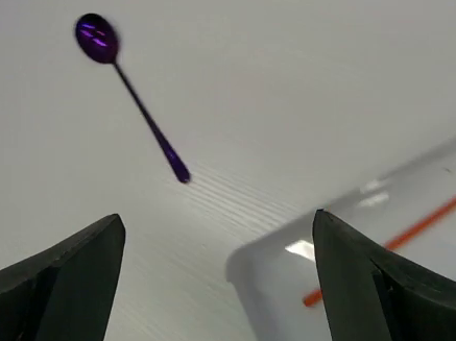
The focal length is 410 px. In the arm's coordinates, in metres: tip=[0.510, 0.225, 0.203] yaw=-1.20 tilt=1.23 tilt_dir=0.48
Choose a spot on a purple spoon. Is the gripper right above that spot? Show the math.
Purple spoon: at (139, 107)
Spot straight below the gripper: (297, 266)
Gap right in the image ≈ -0.137 m
Gap up in the image ≈ 0.151 m
Image right, in the arm's axes = (cos(yaw), sin(yaw)) = (cos(-1.20), sin(-1.20)) = (0.362, -0.932)
Image up, in the arm's axes = (-sin(yaw), cos(yaw)) = (0.932, 0.362)
Move = gap right * image right + gap up * image up = -0.137 * (0.362, -0.932) + 0.151 * (0.932, 0.362) = (0.091, 0.182) m
Target = tip + move = (0.510, 0.225) + (0.091, 0.182) = (0.601, 0.407) m
Distance to move = sqrt(0.091^2 + 0.182^2) = 0.203 m
Lined up (within 0.02 m)? 0.203 >= 0.02, so no
